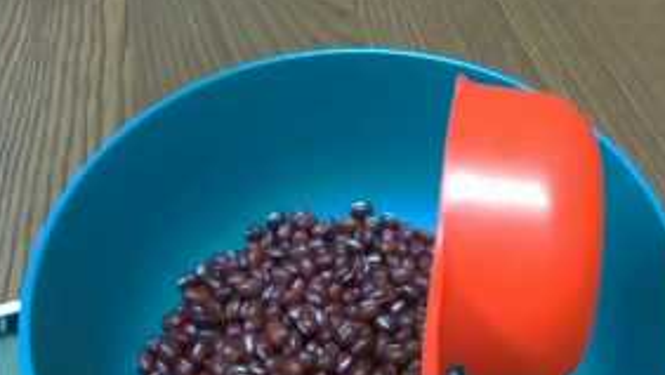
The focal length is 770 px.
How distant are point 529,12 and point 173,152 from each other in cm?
28.0

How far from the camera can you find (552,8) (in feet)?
1.480

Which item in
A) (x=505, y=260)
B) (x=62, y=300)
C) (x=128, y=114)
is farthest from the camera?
(x=128, y=114)

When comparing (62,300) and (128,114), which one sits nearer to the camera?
(62,300)

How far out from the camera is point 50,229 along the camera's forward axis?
20.1 centimetres

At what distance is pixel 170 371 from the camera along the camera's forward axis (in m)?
0.227

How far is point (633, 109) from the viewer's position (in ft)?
1.280

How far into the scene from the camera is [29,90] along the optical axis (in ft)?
1.294

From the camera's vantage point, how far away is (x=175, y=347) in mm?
232

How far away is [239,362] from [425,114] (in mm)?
100

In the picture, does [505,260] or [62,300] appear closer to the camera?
[505,260]

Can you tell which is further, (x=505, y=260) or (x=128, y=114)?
(x=128, y=114)

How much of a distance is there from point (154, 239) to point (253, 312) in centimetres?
3.7

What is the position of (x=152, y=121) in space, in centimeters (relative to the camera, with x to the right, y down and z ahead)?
(-5.1, -1.9, 23.4)

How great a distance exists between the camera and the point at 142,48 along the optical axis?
16.46 inches

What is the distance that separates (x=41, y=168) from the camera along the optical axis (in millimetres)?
360

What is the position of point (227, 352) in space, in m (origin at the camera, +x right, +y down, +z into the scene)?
(-0.029, 0.047, 0.228)

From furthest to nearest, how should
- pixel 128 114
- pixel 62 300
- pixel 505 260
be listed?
pixel 128 114 > pixel 62 300 > pixel 505 260

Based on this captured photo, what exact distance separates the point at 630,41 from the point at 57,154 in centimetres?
31.2

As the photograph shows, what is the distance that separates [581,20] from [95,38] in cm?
27.3

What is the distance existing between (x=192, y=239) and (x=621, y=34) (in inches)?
11.90

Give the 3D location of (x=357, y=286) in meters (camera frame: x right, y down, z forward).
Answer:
(0.009, 0.032, 0.250)

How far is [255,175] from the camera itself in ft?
0.873
